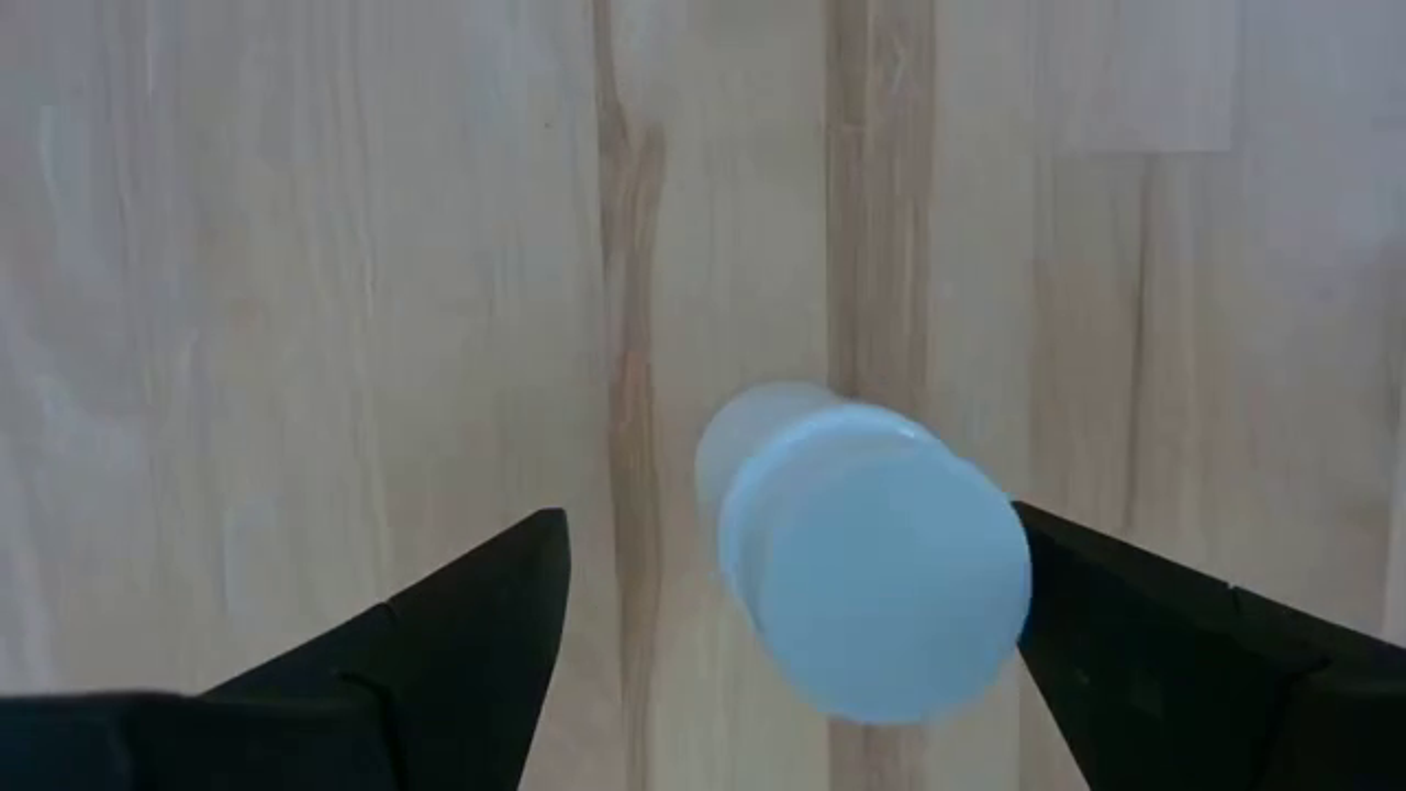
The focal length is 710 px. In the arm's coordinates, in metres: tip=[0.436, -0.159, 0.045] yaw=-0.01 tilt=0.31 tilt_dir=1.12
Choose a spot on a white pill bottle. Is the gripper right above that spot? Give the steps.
White pill bottle: pixel (866, 548)
Going straight down, the gripper lands at: (774, 527)
Error right in the picture: about 0.007 m
Error up in the picture: about 0.002 m
Picture right, in the arm's axes = (cos(yaw), sin(yaw)) = (cos(-0.01), sin(-0.01)) = (1.000, -0.010)
Picture up, in the arm's axes = (-sin(yaw), cos(yaw)) = (0.010, 1.000)
Move = error right * picture right + error up * picture up = 0.007 * (1.000, -0.010) + 0.002 * (0.010, 1.000) = (0.007, 0.002) m
Target = tip + move = (0.436, -0.159) + (0.007, 0.002) = (0.443, -0.157) m
Length of the move = sqrt(0.007^2 + 0.002^2) = 0.007 m
Lined up (within 0.02 m)? 0.007 < 0.02, so yes
